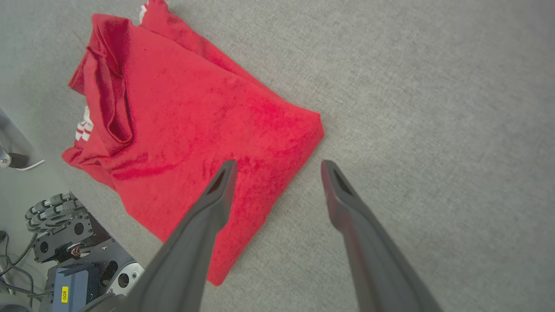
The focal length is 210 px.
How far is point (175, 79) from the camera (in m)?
0.172
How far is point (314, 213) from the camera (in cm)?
17.0
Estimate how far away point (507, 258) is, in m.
0.146
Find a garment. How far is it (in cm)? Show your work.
Pixel: (195, 121)
Opposite edges: (121, 199), (226, 55)
Size in pixels = sqrt((226 - 121)^2 + (199 - 55)^2) = 178 px
Real size: about 15.4 cm
Depth = focal length * real size / size in pixels = 210 * 15.4 / 178 = 18.2 cm
